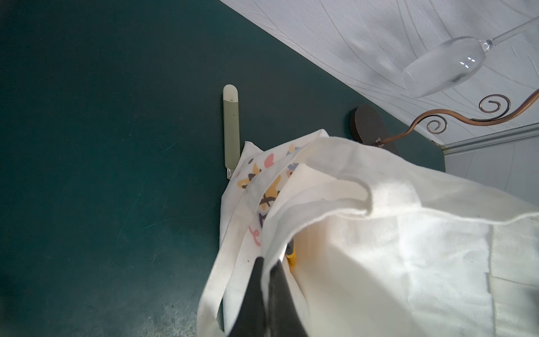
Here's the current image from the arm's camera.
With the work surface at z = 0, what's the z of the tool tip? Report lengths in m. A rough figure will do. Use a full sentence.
To bring its tips level with the work surface, the hand must descend 0.22m.

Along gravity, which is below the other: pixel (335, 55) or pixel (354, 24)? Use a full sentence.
The one that's lower is pixel (335, 55).

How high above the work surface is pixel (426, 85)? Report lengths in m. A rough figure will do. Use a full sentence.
Relative to the work surface, the height of pixel (426, 85) is 0.18m.

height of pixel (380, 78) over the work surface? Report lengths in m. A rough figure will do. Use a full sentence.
Relative to the work surface, the height of pixel (380, 78) is 0.05m.

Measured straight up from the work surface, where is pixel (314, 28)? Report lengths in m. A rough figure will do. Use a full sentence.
Relative to the work surface, the height of pixel (314, 28) is 0.06m.

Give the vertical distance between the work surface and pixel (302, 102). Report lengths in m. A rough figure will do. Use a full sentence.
Relative to the work surface, the height of pixel (302, 102) is 0.00m.

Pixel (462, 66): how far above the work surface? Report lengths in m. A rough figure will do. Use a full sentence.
Relative to the work surface, the height of pixel (462, 66) is 0.23m.

